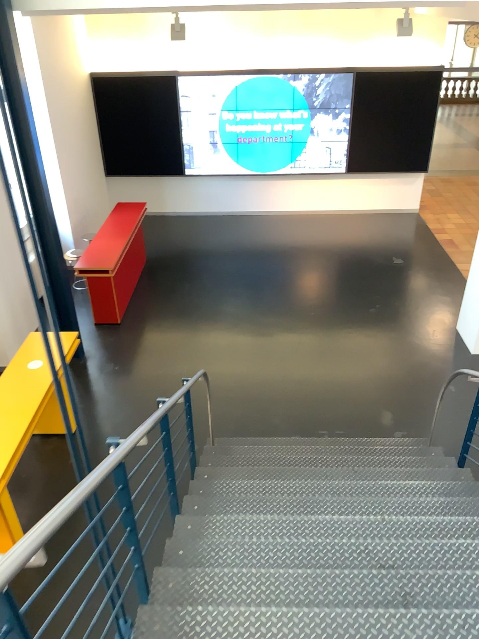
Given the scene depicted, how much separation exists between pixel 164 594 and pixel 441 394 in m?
3.18

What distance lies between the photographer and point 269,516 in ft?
10.7

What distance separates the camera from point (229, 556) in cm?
272

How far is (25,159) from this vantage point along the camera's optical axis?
55.3 inches

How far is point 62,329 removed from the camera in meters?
1.61

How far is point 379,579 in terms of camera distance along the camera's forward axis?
2.50 m

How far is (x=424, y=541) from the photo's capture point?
2.89m

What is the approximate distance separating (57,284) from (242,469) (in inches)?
118

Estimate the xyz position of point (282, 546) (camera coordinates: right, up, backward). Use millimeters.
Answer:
(232, -1250, -2840)

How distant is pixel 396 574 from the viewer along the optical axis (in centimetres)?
255

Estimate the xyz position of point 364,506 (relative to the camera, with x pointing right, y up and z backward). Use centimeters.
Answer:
(80, -124, -339)

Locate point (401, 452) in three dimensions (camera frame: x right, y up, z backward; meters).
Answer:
(1.42, -1.21, -4.62)

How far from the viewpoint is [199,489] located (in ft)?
12.3

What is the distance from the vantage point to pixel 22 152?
4.56 ft
